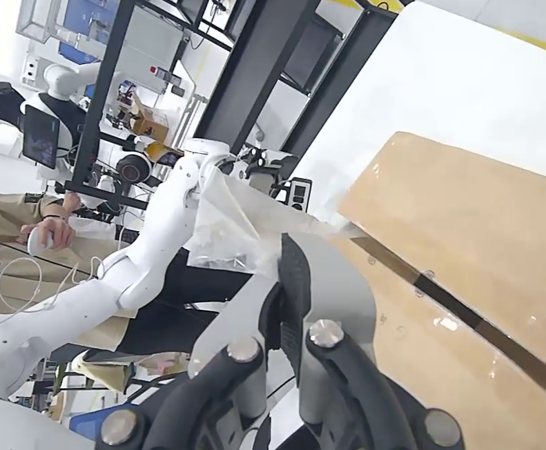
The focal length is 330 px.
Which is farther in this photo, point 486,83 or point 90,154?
point 90,154

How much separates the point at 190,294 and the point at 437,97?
34.63 inches

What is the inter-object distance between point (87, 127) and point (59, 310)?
401mm

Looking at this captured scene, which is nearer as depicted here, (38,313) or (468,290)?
(468,290)

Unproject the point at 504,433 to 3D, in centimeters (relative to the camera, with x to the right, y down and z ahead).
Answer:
(16.5, 15.1, 21.2)

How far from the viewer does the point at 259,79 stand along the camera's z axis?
0.831 meters

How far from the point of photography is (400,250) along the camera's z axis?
30.7 centimetres

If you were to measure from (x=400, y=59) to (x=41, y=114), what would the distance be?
54.44 inches

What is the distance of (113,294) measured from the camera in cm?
61.9

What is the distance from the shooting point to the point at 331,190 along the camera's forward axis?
69.8 cm

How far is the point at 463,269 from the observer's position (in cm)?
25.7

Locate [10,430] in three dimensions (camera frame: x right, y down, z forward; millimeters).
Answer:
(-331, 258, 404)

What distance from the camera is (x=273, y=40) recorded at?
0.819 metres

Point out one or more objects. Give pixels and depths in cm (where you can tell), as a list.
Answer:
- tape (230, 221)
- box (518, 291): 22.1 cm

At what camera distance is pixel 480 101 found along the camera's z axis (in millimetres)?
469

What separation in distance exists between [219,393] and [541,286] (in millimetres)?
243

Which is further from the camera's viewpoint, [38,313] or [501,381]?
[38,313]

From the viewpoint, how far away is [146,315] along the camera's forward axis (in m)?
0.954
